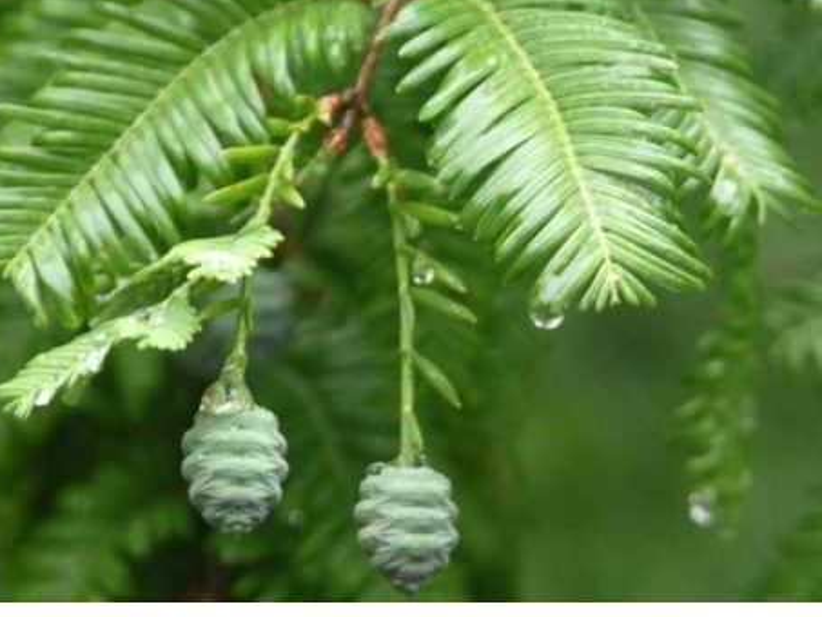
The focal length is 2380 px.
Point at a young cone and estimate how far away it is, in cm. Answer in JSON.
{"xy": [234, 460], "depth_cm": 26.7}
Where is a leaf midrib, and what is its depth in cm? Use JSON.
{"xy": [146, 115], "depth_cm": 30.6}
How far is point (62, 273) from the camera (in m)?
0.29
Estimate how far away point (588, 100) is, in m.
0.28
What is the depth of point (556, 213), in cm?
27.1
